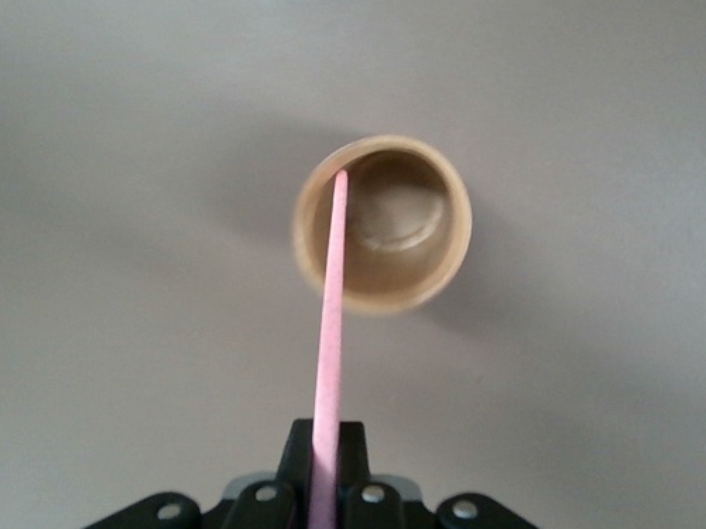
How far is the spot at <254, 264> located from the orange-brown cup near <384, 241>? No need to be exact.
10 cm
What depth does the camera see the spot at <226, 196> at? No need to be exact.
39 cm
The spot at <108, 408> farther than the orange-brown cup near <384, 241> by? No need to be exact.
8 cm
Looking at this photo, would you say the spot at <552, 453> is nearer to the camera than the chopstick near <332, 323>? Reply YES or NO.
NO
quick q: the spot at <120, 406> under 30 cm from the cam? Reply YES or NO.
NO
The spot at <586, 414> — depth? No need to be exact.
40 cm
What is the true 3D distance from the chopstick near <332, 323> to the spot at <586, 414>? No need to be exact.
30 cm
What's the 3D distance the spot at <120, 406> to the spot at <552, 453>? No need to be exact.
34 cm
